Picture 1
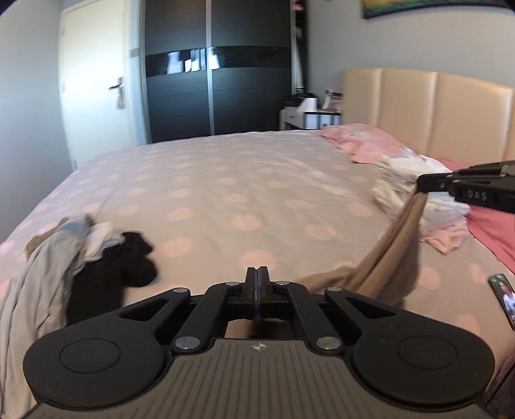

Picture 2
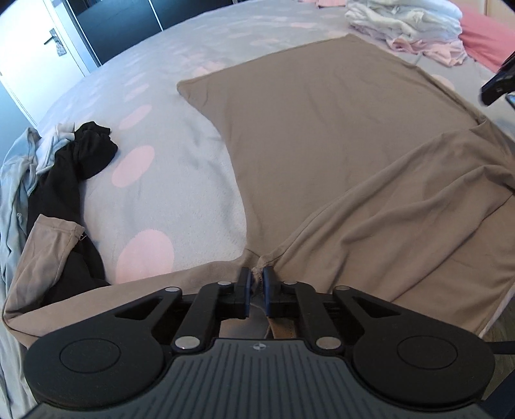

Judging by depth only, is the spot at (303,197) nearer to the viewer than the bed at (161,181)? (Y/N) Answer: Y
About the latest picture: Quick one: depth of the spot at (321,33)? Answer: 46.0 centimetres
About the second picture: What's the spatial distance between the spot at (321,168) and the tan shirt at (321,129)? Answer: 5.9 centimetres
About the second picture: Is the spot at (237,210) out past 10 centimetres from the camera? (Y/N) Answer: Y
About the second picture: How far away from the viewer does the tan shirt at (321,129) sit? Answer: 24.9 centimetres
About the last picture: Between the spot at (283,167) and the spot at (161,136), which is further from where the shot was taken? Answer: the spot at (161,136)
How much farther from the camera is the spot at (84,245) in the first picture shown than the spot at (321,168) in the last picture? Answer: 14.8 centimetres
